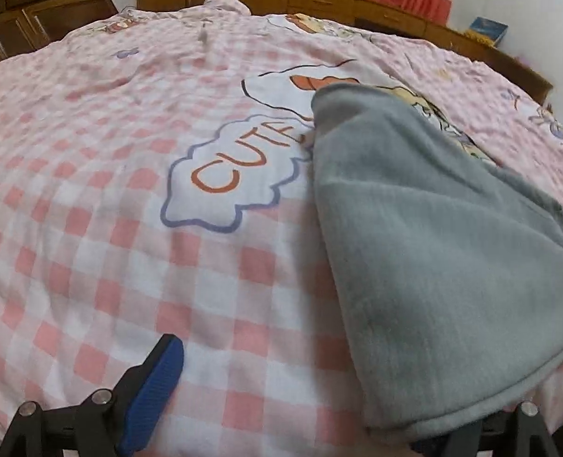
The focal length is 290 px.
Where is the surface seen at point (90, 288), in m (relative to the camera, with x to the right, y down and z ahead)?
(-0.097, 0.028, 0.119)

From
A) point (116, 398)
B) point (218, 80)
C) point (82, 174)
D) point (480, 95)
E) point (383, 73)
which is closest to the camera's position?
point (116, 398)

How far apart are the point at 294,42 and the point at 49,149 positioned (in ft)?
1.447

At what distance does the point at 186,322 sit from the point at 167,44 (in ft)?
1.719

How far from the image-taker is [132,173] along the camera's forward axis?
15.6 centimetres

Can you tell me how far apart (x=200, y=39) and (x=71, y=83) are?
0.263 meters

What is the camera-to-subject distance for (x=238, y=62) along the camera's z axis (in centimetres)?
39.4

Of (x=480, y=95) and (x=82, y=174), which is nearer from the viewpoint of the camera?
(x=82, y=174)

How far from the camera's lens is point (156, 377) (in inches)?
3.22

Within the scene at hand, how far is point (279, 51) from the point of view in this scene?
0.418 metres

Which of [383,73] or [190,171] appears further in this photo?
[383,73]

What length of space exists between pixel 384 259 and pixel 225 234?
0.251 ft

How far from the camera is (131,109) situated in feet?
0.893

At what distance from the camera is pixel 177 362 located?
0.099 metres

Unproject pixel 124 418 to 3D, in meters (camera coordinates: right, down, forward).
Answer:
(-0.044, 0.051, 0.057)

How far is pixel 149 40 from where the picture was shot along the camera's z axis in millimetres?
457

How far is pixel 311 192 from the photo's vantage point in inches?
6.21

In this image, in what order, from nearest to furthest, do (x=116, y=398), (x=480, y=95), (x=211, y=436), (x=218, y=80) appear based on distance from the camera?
(x=116, y=398) < (x=211, y=436) < (x=218, y=80) < (x=480, y=95)

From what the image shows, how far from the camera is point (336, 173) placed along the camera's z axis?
0.445 feet

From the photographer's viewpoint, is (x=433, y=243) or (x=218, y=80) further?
(x=218, y=80)

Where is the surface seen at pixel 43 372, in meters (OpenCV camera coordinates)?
(-0.118, 0.066, 0.089)

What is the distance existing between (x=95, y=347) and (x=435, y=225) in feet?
0.550

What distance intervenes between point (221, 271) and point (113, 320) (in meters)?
0.059
